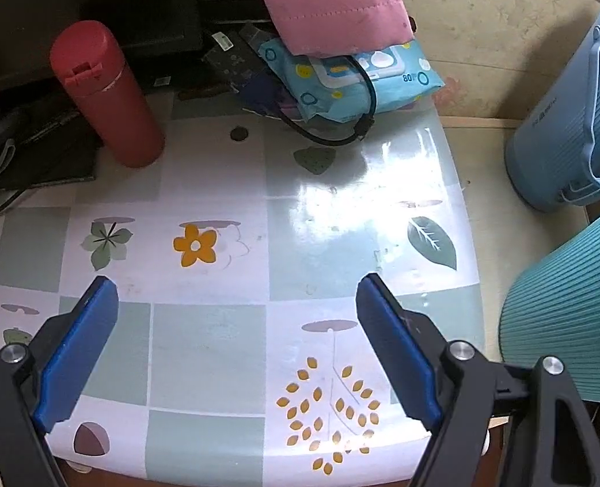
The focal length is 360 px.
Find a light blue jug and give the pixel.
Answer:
(593, 118)

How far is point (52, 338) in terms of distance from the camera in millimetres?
73

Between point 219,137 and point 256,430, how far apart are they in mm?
283

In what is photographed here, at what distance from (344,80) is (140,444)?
379mm

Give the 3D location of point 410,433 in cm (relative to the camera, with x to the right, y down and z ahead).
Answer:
(10.0, 16.4, 26.4)

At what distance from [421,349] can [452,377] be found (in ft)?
0.04

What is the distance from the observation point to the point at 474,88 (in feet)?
1.68

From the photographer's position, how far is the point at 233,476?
248mm

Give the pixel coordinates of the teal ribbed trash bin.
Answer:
(581,326)

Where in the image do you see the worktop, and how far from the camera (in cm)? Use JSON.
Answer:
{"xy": [213, 337], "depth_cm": 28.9}

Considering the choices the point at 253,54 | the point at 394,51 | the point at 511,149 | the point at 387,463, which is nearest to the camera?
the point at 387,463

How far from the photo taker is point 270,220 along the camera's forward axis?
324 millimetres

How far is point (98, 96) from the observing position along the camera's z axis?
0.736 feet

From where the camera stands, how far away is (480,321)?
0.976 ft

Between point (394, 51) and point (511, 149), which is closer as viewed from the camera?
point (394, 51)

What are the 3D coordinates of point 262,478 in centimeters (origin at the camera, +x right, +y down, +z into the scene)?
(-2.0, 19.8, 24.8)

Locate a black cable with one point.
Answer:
(365, 124)

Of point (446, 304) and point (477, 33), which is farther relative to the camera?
point (477, 33)

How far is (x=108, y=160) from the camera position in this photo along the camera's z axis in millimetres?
336

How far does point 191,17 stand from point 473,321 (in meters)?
0.36

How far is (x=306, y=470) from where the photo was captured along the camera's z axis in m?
0.25
